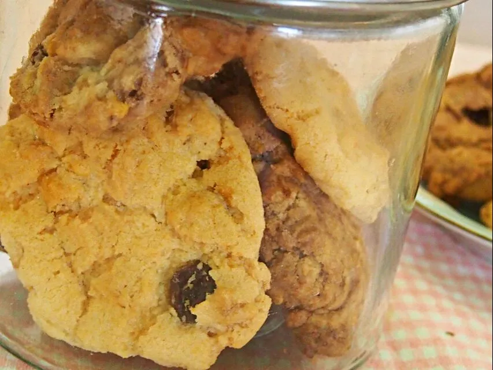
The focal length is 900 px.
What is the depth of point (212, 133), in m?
0.200
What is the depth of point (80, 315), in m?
0.206
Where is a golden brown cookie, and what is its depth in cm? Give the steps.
Pixel: (299, 231)
Edges: (234, 65), (348, 349)
Apparent size = √((348 - 234)² + (349 - 65)²) = 306 px
Real size ≈ 7.2 cm
Depth = focal length × real size / apparent size = 900 × 7.2 / 306 = 21.2 cm
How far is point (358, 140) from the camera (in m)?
0.215
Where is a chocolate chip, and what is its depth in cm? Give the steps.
Pixel: (191, 288)
Edges: (180, 319), (200, 261)
Apparent size = √((200 - 180)² + (319 - 261)²) = 61 px
Real size ≈ 1.4 cm
Depth = focal length × real size / apparent size = 900 × 1.4 / 61 = 20.7 cm
